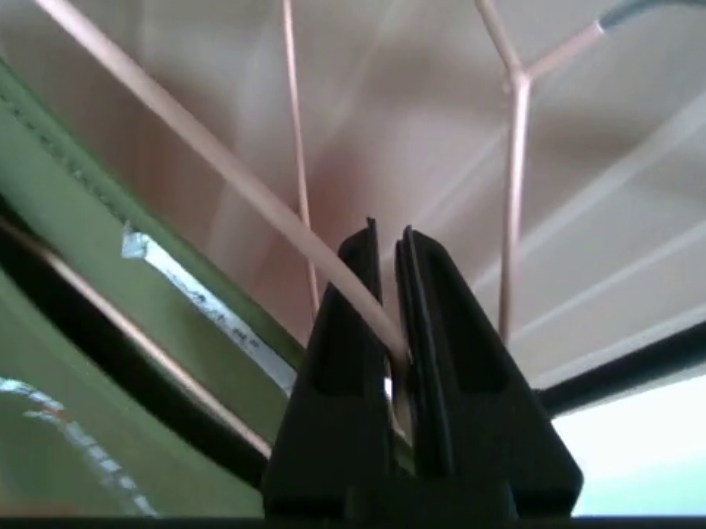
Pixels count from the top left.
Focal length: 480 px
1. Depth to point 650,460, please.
94.3 cm
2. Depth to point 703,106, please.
43.8 cm
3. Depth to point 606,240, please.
65.5 cm
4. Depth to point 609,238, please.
65.1 cm
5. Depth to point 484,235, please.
61.7 cm
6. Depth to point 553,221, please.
59.8 cm
